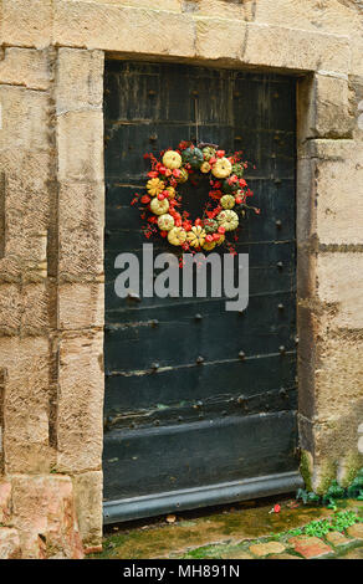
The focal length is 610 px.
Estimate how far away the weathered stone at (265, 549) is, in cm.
312.7
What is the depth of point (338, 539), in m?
3.207
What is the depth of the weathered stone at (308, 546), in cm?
312.9
